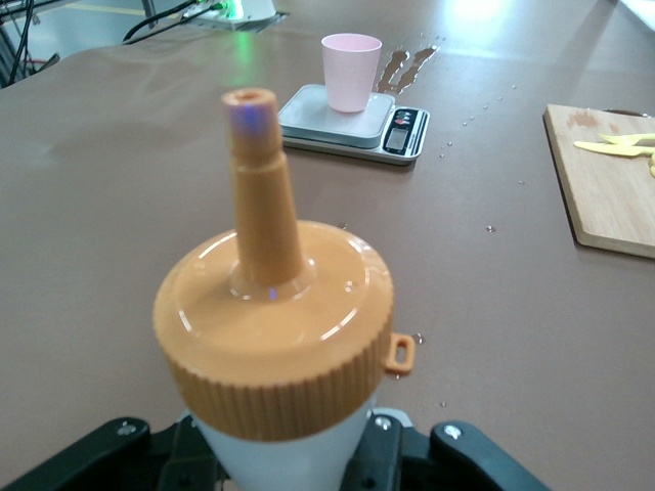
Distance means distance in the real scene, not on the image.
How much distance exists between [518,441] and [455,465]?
0.684 feet

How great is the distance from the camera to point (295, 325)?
0.082 metres

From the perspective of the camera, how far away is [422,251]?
400mm

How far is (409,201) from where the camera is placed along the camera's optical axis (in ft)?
1.512

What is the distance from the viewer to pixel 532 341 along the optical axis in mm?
324

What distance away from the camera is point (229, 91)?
0.678 meters

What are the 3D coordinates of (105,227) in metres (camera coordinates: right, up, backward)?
(-0.237, 0.021, -0.416)

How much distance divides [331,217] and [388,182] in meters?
0.100

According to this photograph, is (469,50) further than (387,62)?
Yes

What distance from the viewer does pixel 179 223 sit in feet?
1.388

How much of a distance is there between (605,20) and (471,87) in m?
0.703

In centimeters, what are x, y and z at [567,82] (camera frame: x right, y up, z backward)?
(45.5, 31.6, -75.1)

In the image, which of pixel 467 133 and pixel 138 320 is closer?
pixel 138 320

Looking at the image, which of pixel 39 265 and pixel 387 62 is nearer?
pixel 39 265

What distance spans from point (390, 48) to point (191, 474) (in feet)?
3.087

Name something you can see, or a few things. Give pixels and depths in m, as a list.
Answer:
- orange nozzle cap (271, 326): 0.082 m

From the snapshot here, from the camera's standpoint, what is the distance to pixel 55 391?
28.4 cm

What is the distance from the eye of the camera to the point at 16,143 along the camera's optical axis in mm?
536
